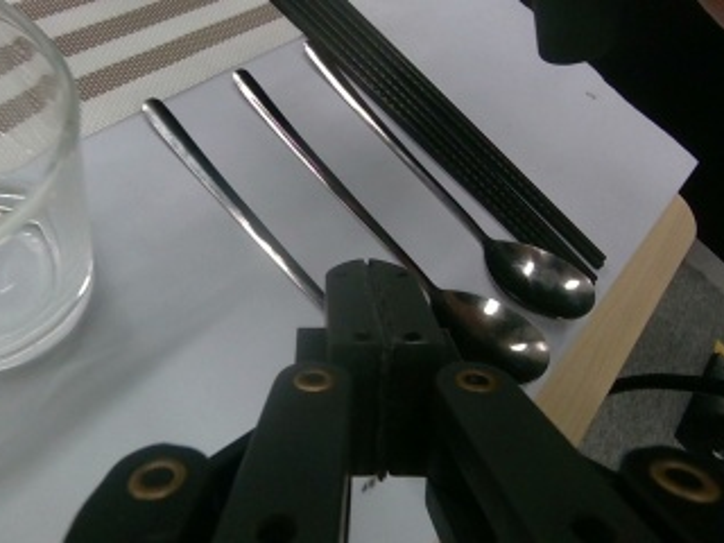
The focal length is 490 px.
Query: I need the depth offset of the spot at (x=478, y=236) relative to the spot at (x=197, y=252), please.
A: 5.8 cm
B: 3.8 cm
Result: A
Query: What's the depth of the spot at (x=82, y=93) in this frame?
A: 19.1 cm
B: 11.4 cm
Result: A
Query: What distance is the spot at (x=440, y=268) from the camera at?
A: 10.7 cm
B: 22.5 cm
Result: B
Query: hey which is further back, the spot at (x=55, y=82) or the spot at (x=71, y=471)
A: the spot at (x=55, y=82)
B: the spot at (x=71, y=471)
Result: B
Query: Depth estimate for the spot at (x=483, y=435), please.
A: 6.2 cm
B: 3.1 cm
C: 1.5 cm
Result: A
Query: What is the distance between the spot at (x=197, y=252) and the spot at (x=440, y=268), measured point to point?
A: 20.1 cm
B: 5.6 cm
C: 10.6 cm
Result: C
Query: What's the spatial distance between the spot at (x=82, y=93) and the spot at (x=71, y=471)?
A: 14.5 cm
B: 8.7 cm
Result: A
